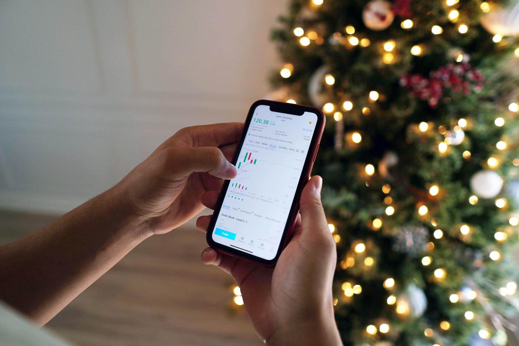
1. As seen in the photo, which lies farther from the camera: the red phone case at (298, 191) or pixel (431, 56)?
Looks like pixel (431, 56).
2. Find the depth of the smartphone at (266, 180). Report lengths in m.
About 0.315m from the camera.
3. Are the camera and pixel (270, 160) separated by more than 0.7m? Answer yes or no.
No
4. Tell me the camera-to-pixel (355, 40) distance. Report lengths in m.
It's 0.408m away.
